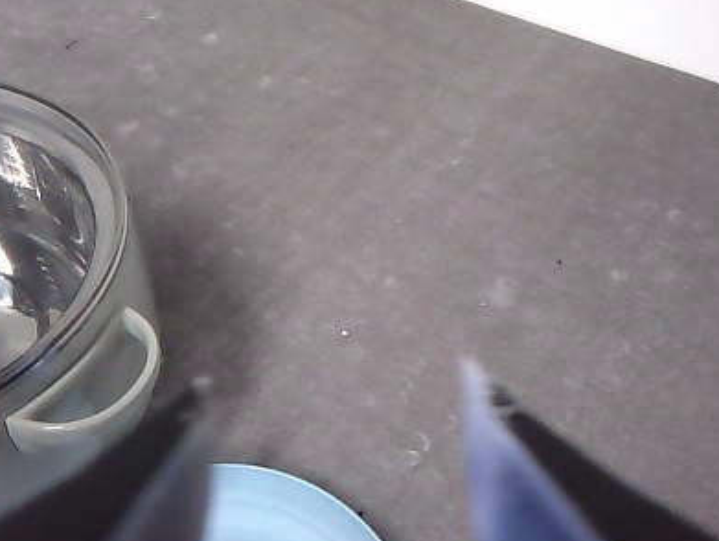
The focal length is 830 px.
<question>What's the depth of the point at 517,69 in this frame?
Options: 54 inches | 30 inches</question>
<answer>30 inches</answer>
<question>What's the distance to the point at 697,76 from the camera position?
Options: 30 inches | 17 inches | 55 inches | 9 inches</question>
<answer>30 inches</answer>
<question>Tell me the distance from the camera to the point at 521,159.
Options: 26 inches | 4 inches | 8 inches | 14 inches</question>
<answer>26 inches</answer>
<question>Is the point at 10,177 in front of the point at 429,264, as seen from the camera?
Options: No | Yes</question>
<answer>Yes</answer>
<question>i need the depth for the point at 517,87
Options: 29 inches | 18 inches</question>
<answer>29 inches</answer>
<question>Does the point at 32,385 sit beyond the 33 inches mark from the camera?
Options: No | Yes</question>
<answer>No</answer>
